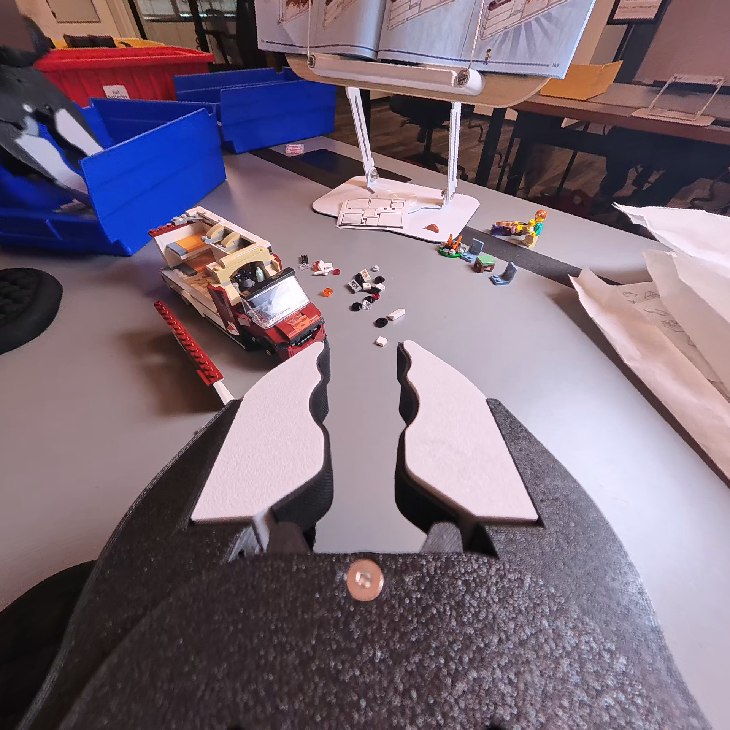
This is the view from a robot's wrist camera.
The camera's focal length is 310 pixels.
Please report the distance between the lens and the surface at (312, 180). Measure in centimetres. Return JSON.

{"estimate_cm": 54.5}

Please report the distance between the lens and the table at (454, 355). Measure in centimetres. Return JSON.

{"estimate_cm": 27.1}

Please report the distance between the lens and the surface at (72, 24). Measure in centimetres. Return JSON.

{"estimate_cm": 465.2}

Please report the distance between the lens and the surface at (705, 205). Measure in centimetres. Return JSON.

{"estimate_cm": 109.5}

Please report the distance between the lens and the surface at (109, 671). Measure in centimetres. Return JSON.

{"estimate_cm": 4.1}

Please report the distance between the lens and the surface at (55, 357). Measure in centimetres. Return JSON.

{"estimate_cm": 26.4}

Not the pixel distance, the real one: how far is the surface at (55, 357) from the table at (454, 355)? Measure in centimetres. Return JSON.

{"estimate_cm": 34.6}

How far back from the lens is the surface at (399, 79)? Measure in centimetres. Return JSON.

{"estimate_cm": 31.8}

